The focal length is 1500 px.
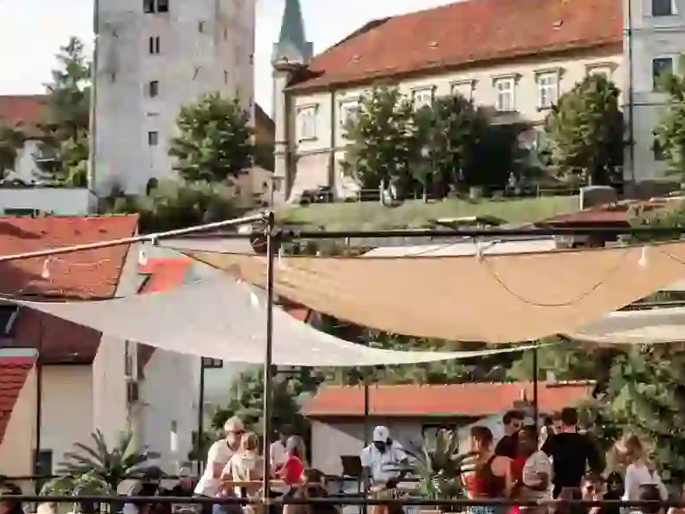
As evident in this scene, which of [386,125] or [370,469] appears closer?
[370,469]

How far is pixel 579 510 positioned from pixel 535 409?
3672 mm

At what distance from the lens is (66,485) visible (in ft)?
45.1

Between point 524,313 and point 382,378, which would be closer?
point 524,313

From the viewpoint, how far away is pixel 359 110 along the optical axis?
77.1 metres

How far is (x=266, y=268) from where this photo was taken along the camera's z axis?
10372 mm

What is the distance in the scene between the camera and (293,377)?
49.1m

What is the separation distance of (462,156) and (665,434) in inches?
1663

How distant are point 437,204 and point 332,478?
5589 cm

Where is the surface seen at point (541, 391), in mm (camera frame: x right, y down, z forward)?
(5402, 3651, 40815)

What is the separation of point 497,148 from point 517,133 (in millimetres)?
2901

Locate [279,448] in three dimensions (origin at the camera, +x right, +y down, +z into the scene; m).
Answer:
(-0.59, 1.80, 14.09)

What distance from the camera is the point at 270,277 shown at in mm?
8905

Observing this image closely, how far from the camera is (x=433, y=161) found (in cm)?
7323

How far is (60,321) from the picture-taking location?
93.1 feet

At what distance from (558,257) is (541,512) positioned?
1787 mm

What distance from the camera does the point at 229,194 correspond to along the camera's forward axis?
252 ft

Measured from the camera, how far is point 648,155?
7095cm

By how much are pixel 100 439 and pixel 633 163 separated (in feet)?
195

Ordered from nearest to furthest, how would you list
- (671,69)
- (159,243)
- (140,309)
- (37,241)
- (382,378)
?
(159,243)
(140,309)
(37,241)
(382,378)
(671,69)

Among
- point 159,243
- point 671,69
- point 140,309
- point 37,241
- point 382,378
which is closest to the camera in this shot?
point 159,243

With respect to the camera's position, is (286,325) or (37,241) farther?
(37,241)

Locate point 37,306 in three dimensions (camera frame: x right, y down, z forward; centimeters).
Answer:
(-259, 42, 1268)
